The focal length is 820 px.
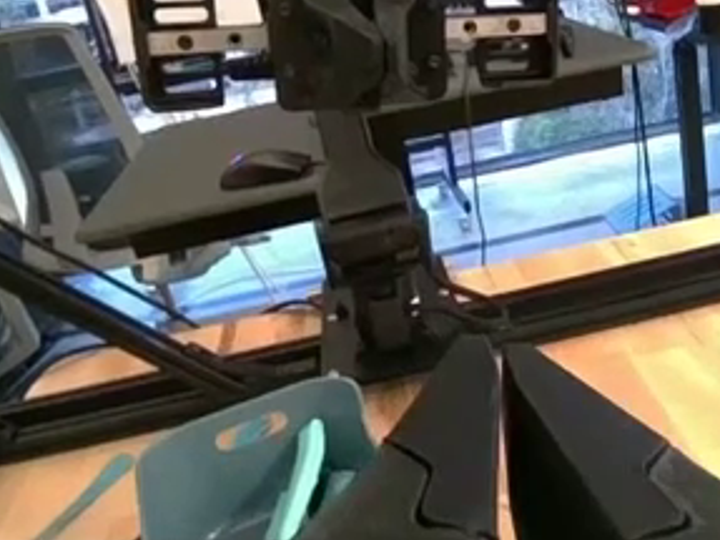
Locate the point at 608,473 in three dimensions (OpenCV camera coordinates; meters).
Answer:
(0.021, 0.017, 0.068)

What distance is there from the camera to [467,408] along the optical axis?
0.269 ft

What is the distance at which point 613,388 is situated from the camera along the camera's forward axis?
0.601 meters

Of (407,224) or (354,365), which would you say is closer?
(407,224)

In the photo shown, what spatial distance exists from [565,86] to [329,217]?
0.521 meters

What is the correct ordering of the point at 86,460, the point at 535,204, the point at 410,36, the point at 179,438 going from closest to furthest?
the point at 410,36 → the point at 179,438 → the point at 86,460 → the point at 535,204

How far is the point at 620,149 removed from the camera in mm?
3593

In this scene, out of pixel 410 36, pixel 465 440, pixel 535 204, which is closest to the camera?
pixel 465 440

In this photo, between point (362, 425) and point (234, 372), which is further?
point (234, 372)

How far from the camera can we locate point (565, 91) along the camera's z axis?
3.360ft

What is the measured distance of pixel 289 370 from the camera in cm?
71.4

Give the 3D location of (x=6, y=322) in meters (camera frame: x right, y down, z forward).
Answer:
(-0.787, 0.116, 1.907)

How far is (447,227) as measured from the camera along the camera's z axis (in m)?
3.210

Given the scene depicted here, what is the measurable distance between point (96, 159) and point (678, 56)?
1.770 meters

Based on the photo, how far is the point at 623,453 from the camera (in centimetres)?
7.1

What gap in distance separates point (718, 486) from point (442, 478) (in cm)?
2.3

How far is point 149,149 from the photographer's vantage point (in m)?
1.454

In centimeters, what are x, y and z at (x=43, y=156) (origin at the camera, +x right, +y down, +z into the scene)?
(-87.6, -31.8, 234.5)

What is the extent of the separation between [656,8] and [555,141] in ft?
3.786

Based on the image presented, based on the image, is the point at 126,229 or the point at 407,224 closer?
the point at 407,224

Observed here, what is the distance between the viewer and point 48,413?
2.446 feet

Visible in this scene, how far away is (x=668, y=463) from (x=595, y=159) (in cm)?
370.4

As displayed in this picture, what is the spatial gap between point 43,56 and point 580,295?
1822 millimetres
